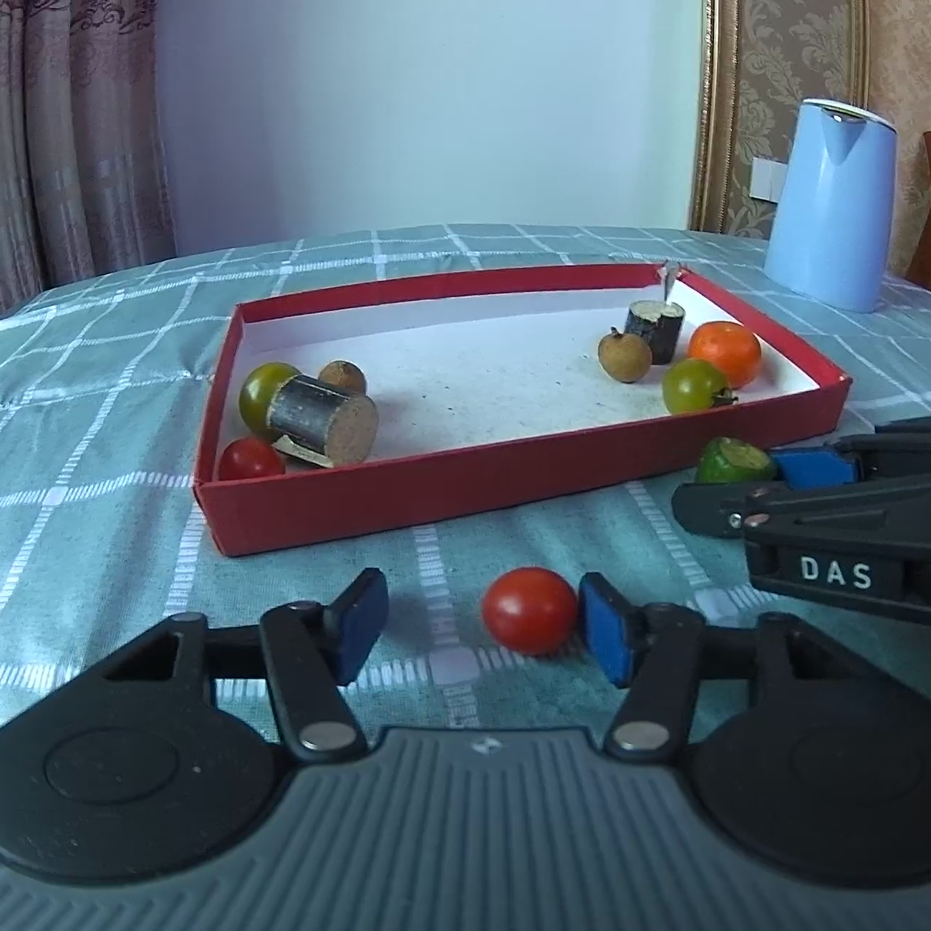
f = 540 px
The horizontal direction the red cherry tomato @ column 530, row 606 must move in the image to reach the blue kettle is right.
Looking at the image, the blue kettle is positioned relative to the red cherry tomato @ column 530, row 606 in this vertical direction: up.
toward the blue kettle, the camera-relative depth direction for the red cherry tomato @ column 530, row 606: farther
